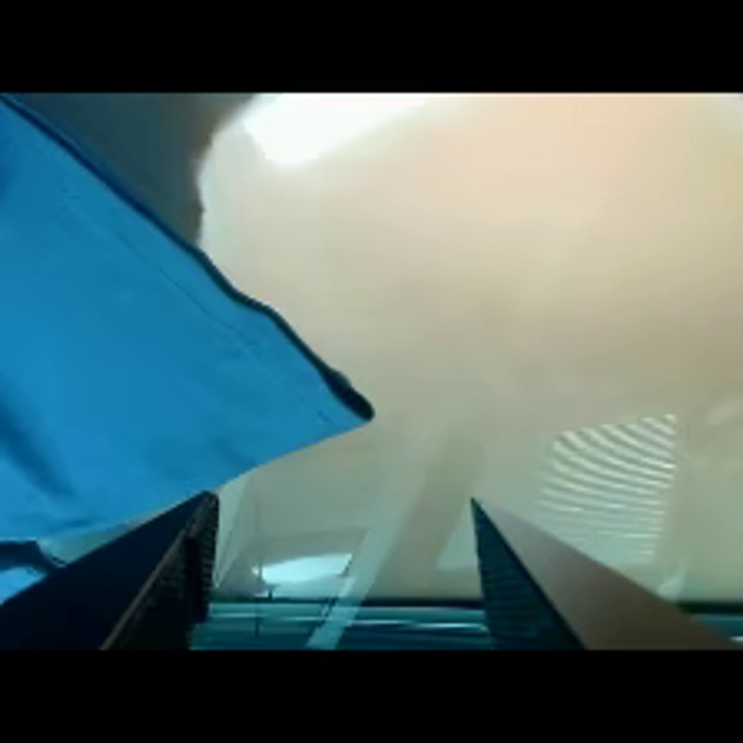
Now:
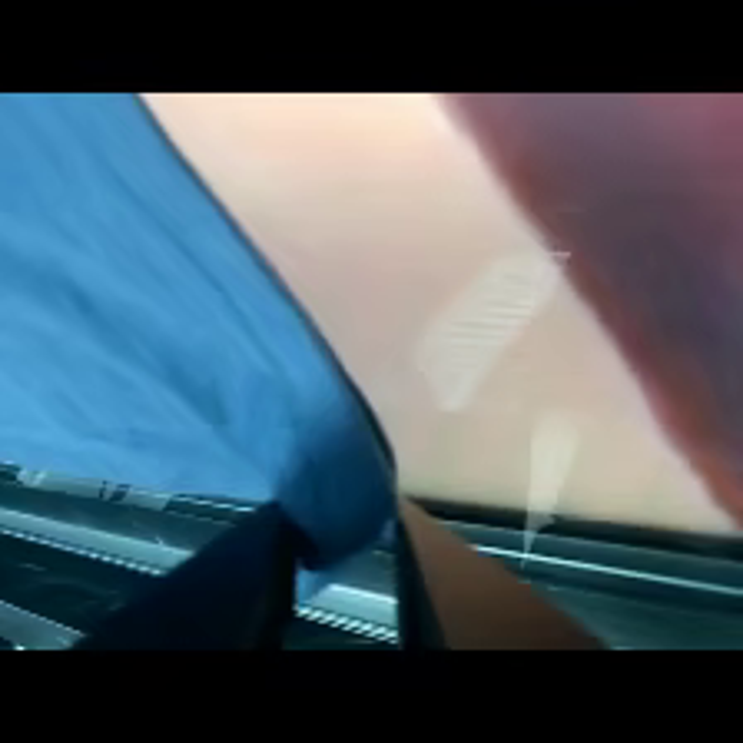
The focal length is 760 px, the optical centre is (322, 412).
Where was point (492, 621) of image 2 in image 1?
on the gripper
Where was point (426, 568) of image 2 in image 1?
on the gripper
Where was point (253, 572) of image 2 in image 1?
on the gripper
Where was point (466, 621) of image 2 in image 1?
on the gripper
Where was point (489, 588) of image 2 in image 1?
on the gripper
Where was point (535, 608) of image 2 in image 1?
on the gripper
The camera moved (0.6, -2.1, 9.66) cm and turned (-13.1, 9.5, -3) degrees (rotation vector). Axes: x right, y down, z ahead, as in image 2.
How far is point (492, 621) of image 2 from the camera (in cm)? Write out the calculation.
Same point in image 1: it moves with the camera, so can't triangulate
Depth by eye ≈ 10.6 cm
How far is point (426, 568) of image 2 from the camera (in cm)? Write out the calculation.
Same point in image 1: it moves with the camera, so can't triangulate
Depth by eye ≈ 12.9 cm
